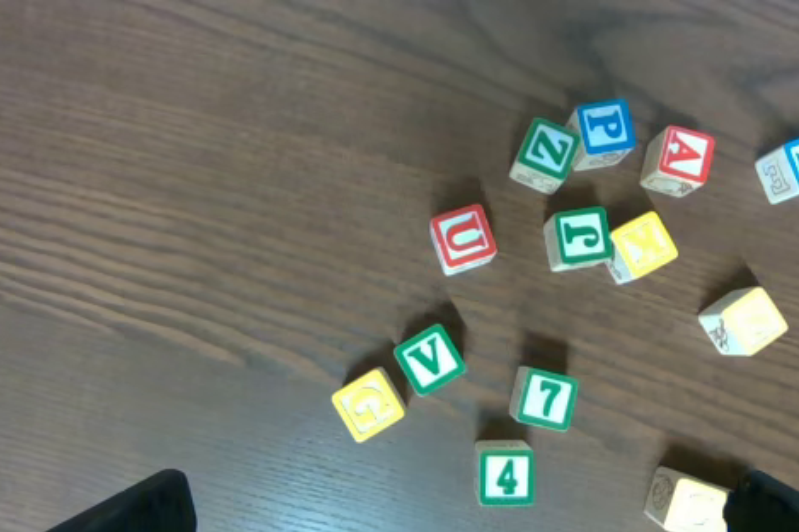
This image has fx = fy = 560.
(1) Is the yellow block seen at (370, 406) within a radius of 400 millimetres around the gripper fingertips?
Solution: yes
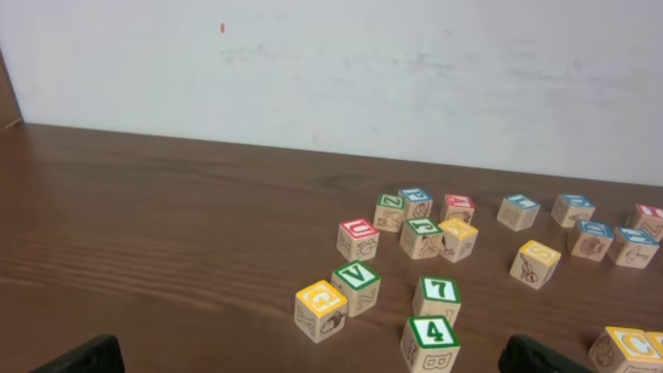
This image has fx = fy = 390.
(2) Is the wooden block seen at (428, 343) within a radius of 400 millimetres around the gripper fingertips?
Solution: yes
